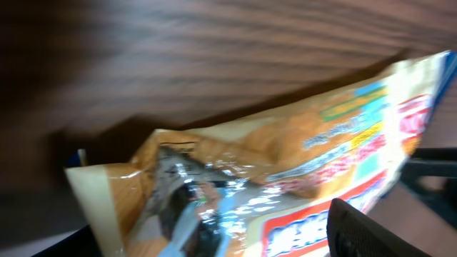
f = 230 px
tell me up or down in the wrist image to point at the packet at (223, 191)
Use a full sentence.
To aim directly at the packet, the end effector must shift, in its own camera frame, up.
